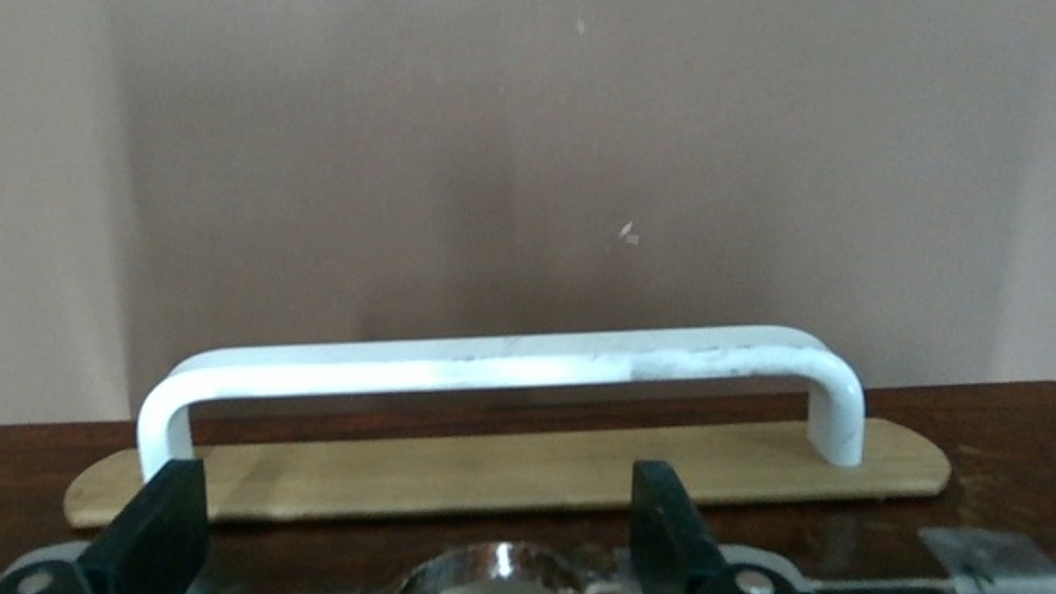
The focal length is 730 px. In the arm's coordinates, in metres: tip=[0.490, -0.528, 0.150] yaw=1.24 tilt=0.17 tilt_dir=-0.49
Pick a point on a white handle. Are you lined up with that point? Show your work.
White handle: pixel (717, 352)
Going straight down, the gripper lands at: (451, 275)
Offset right in the image ≈ 0.070 m
Offset up in the image ≈ 0.029 m (measured in the arm's xy plane; from this camera angle, the point appears below the landing spot)
Image right, in the arm's axes = (cos(yaw), sin(yaw)) = (cos(1.24), sin(1.24)) = (0.325, 0.946)
Image up, in the arm's axes = (-sin(yaw), cos(yaw)) = (-0.946, 0.325)
Move = offset right × image right + offset up × image up = 0.070 × (0.325, 0.946) + 0.029 × (-0.946, 0.325) = (-0.005, 0.076) m
New position = tip + move = (0.490, -0.528) + (-0.005, 0.076) = (0.485, -0.452) m
Distance to move = √((-0.005)² + 0.076²) = 0.076 m
Lined up (within 0.02 m)? 0.076 ≥ 0.02, so no
